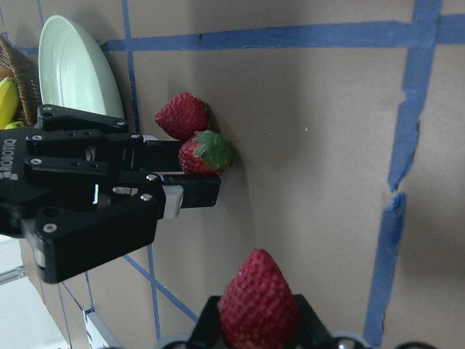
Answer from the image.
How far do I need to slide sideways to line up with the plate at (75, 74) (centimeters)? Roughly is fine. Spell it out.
left: eighteen centimetres
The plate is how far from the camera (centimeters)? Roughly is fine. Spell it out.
forty centimetres
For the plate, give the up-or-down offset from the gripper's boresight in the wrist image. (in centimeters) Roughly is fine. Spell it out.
up: sixteen centimetres
